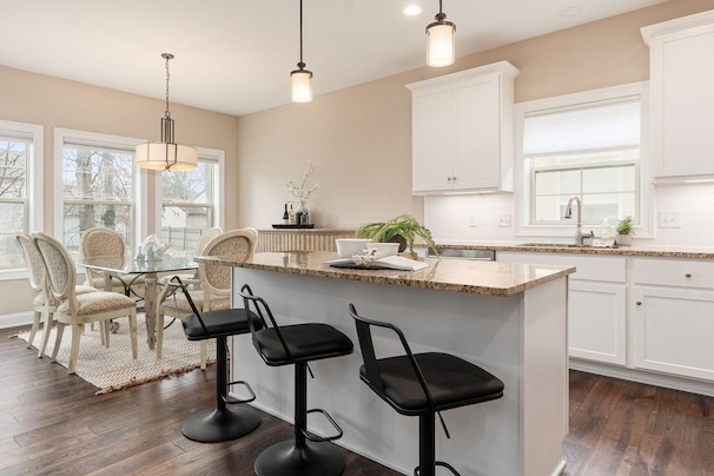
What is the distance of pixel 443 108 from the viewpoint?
4080mm

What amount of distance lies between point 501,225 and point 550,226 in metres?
0.44

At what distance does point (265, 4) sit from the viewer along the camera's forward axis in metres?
3.26

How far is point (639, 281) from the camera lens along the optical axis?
9.82 feet

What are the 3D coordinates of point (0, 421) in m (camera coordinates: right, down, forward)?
(-1.98, 1.02, 2.41)

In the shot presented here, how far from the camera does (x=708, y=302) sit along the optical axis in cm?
276

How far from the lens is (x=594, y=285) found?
3.15 m

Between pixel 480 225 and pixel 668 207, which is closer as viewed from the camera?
pixel 668 207

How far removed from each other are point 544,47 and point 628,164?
4.00 ft

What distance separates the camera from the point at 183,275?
15.2 ft

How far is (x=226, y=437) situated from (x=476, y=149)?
299cm

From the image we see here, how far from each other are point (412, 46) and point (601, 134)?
180 cm

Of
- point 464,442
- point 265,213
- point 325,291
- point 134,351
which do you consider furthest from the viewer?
point 265,213

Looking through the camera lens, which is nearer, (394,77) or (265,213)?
(394,77)

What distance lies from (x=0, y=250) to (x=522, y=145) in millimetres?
5369

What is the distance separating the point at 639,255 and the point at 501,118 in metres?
1.53

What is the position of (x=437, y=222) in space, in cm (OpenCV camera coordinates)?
(82, -16, 446)

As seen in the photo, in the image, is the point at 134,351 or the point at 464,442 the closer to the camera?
the point at 464,442

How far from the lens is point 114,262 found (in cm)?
385

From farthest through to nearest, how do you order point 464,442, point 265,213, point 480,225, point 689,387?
point 265,213 > point 480,225 > point 689,387 > point 464,442

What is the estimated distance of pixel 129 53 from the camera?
13.6ft

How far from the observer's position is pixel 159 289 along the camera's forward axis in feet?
15.0

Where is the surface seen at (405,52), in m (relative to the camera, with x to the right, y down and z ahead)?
(0.47, -1.77, 4.18)
